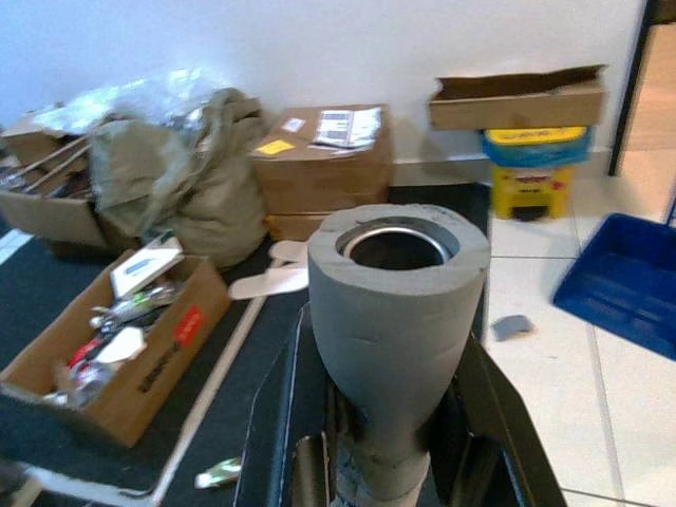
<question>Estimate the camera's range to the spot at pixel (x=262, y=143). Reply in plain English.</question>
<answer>1.32 metres, roughly.</answer>
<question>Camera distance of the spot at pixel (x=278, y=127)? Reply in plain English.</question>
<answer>The spot at pixel (x=278, y=127) sits about 1.40 metres away.</answer>
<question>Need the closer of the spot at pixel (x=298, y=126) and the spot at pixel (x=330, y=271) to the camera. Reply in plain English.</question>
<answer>That would be the spot at pixel (x=330, y=271).</answer>
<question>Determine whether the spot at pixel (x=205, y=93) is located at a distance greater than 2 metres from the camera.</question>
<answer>no</answer>
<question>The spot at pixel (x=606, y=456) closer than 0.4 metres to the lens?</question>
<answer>no</answer>
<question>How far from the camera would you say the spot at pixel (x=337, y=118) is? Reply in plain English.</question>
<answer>Roughly 1.40 metres from the viewpoint.</answer>
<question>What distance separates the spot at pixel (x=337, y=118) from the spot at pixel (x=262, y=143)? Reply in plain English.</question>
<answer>Roughly 0.26 metres.</answer>
